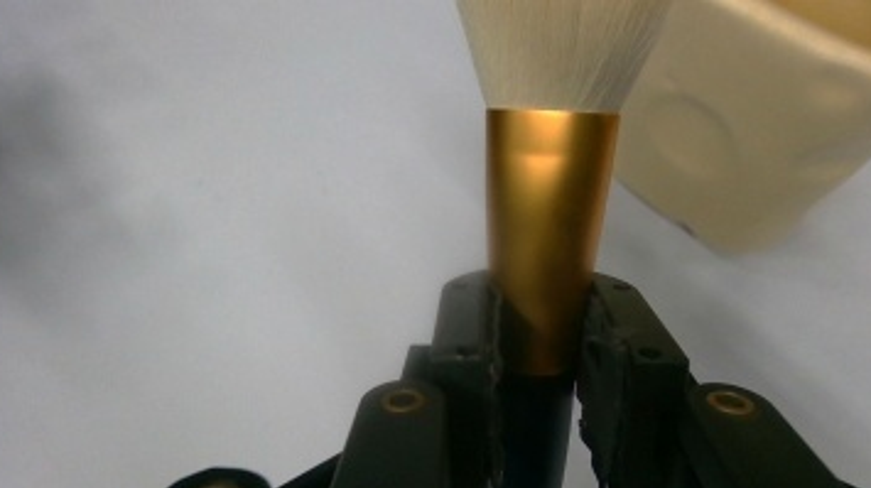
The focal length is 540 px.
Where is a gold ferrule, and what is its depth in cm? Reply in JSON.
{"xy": [550, 145], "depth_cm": 7.2}
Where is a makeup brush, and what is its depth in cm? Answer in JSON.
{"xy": [560, 50], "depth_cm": 6.6}
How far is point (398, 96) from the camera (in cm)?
25.4
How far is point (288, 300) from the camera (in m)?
0.230
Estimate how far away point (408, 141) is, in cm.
24.6
